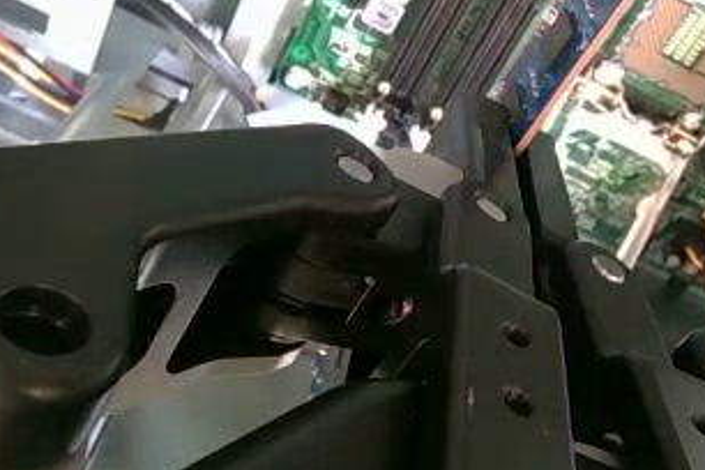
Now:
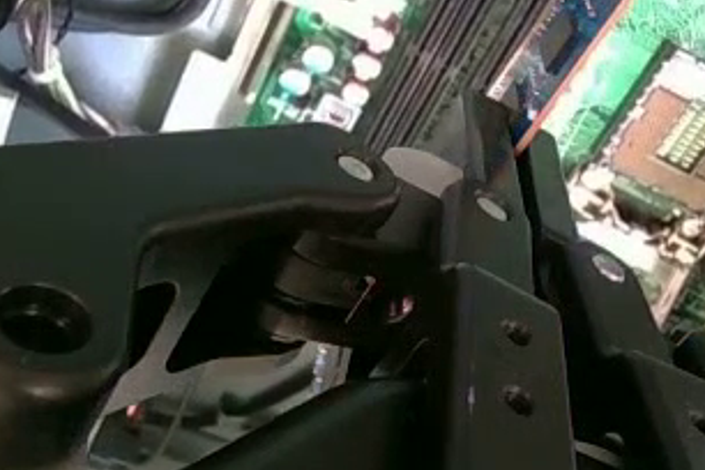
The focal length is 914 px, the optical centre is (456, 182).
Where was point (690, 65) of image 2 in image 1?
out of view
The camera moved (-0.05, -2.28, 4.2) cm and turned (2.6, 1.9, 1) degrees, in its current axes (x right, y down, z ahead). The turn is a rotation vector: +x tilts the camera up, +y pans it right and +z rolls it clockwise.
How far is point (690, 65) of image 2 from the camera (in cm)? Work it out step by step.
Same point in image 1: out of view, so can't triangulate
Estimated depth ≈ 25.8 cm
